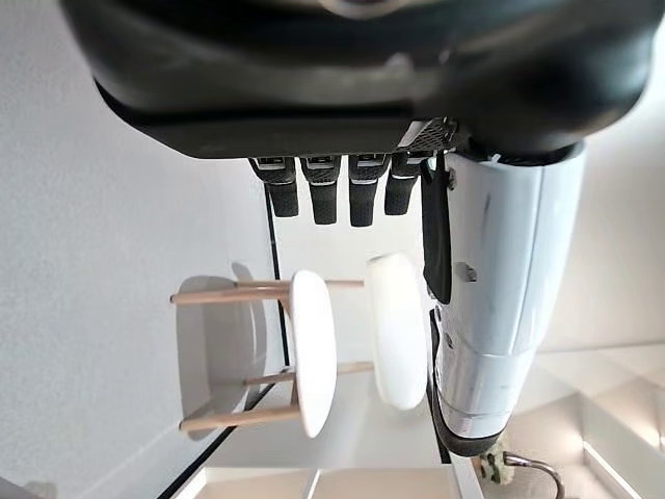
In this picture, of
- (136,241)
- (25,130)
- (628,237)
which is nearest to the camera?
(25,130)

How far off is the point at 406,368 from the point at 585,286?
0.821 metres

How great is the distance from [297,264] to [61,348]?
3.122ft

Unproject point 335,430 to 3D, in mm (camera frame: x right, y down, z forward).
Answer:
(-17, 466, 839)

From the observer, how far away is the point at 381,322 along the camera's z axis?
88.7 cm

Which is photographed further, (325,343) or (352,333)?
(352,333)

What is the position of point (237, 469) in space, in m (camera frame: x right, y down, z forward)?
(-0.235, 0.504, 0.752)

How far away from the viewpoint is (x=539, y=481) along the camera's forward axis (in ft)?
3.544

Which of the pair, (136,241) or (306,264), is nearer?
(136,241)

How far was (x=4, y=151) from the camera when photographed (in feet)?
1.586

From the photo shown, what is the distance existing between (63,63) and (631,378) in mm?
1835

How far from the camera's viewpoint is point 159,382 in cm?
74.4

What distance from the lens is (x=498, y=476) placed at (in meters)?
1.093

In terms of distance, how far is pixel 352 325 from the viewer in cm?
136.9

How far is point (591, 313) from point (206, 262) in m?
1.343

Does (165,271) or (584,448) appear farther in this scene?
(584,448)

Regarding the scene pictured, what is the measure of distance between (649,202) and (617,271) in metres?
0.266

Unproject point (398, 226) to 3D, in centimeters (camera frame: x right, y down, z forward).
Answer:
(22.8, -7.7, 134.9)

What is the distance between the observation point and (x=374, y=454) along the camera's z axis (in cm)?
72.9

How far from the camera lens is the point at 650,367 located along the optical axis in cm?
118.9

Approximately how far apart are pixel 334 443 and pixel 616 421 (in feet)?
3.012

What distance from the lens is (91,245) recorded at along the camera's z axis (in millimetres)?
612

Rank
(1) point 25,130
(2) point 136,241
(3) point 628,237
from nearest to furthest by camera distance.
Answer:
(1) point 25,130
(2) point 136,241
(3) point 628,237
